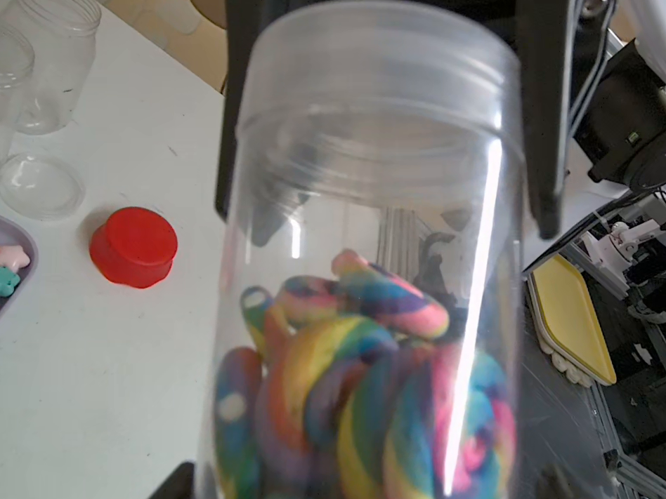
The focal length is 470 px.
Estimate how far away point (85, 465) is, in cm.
33.0
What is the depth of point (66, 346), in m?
0.37
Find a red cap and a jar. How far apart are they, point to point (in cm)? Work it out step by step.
Red cap: at (135, 244), depth ≈ 42.4 cm
Jar: at (50, 10), depth ≈ 39.2 cm
Offset across the image ≈ 19.2 cm
Depth offset = 42.4 − 39.2 = 3.2 cm
Total distance = √(offset across the image² + depth offset²) = √(19.2² + 3.2²) = 19.5 cm
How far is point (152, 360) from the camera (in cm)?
40.3
